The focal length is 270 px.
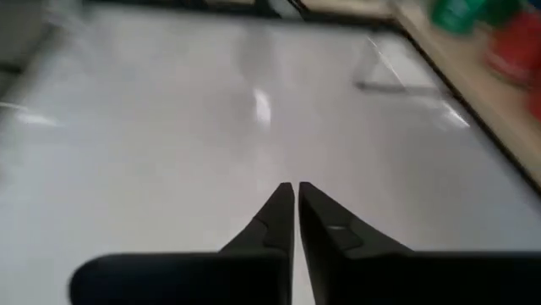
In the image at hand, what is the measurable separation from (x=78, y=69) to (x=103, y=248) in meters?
0.300

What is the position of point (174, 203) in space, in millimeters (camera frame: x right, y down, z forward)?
(-103, 58, 299)

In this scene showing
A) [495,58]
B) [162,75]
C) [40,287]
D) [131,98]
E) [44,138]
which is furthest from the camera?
[162,75]

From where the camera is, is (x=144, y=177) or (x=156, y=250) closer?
(x=156, y=250)

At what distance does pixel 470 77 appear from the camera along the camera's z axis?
277 mm

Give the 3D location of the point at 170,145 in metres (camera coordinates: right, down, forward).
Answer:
(-0.126, -0.007, 0.350)

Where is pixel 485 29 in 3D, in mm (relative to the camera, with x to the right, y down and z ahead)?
(289, -162, 363)

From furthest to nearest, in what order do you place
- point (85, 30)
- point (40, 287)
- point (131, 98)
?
point (85, 30) > point (131, 98) > point (40, 287)

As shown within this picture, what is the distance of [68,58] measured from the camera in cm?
42.9

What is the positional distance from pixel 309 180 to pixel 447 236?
17.7 cm

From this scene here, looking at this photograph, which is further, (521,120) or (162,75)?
(162,75)

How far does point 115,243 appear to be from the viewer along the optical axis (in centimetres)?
26.2

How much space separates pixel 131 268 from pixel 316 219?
5.1cm

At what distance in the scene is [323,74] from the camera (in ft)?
1.688

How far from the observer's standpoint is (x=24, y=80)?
383 mm

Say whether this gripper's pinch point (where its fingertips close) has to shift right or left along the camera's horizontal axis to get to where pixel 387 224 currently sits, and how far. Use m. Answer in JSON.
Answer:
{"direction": "right", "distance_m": 0.130}

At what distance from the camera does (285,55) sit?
1.760ft

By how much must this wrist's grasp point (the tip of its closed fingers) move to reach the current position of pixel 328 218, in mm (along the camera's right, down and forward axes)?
(5, 0, -35)

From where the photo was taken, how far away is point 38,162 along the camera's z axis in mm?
305

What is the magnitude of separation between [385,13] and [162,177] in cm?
71.9

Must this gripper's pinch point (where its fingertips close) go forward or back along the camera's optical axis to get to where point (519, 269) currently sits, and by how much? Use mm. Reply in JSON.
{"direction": "back", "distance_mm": 74}

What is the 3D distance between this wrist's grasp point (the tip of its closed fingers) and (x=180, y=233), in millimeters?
208

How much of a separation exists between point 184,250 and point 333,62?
1.458ft

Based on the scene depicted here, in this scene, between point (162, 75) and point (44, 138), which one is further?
point (162, 75)

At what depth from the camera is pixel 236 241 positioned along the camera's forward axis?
6.3cm

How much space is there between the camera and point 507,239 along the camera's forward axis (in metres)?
0.337

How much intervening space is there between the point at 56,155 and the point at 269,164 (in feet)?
0.819
